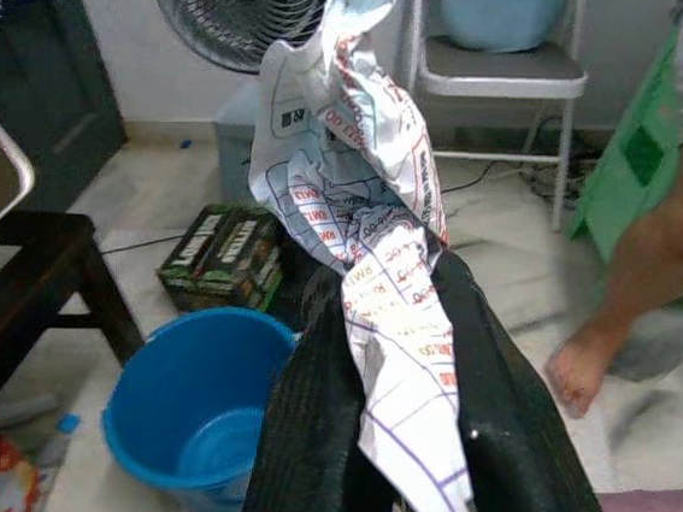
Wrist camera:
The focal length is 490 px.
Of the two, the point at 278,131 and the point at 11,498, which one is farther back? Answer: From the camera's viewpoint, the farther of the point at 278,131 and the point at 11,498 is the point at 11,498.
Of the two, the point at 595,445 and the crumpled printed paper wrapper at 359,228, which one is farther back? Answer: From the camera's viewpoint, the farther of the point at 595,445 and the crumpled printed paper wrapper at 359,228 is the point at 595,445.
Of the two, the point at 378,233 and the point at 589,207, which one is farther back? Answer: From the camera's viewpoint, the farther of the point at 378,233 and the point at 589,207 is the point at 589,207.
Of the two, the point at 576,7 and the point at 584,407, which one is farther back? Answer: From the camera's viewpoint, the farther of the point at 576,7 and the point at 584,407 is the point at 576,7.
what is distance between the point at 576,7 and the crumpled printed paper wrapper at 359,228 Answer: distance from the point at 576,7 to the crumpled printed paper wrapper at 359,228 is roughly 137.2 cm
